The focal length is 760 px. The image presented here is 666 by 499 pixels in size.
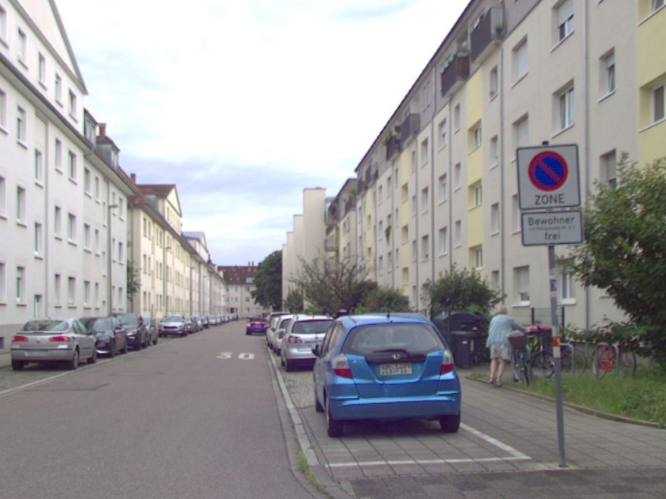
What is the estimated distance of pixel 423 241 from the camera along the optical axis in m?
45.6

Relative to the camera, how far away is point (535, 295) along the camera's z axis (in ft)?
89.7

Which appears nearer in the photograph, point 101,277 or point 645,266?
point 645,266

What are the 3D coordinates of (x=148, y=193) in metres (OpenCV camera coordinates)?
(-17.99, -5.30, 72.55)

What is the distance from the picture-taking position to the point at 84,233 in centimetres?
4186

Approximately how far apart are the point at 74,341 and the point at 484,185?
19654 mm

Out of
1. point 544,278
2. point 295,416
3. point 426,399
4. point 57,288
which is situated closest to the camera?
point 426,399

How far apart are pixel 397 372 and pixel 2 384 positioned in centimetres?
1149

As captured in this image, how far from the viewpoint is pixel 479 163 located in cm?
3418

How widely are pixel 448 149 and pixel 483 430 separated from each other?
30783 millimetres

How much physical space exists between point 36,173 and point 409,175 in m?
24.6

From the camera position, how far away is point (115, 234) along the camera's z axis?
5003 cm

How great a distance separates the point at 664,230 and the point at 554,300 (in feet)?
45.9

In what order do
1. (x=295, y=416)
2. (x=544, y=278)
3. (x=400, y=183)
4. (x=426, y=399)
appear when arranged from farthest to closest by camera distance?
(x=400, y=183) → (x=544, y=278) → (x=295, y=416) → (x=426, y=399)

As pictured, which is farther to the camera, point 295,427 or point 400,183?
point 400,183

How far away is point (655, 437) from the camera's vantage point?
910 centimetres

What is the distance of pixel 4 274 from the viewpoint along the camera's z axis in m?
27.0

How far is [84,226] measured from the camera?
40759 mm

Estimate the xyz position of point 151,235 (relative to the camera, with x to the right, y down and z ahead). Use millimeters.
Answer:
(-16394, -1207, 67310)

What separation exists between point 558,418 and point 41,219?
26934mm

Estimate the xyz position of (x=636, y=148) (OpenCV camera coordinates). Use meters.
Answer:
(7.80, -2.49, 20.37)

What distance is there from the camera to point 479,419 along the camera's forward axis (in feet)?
35.5

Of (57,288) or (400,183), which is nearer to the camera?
(57,288)
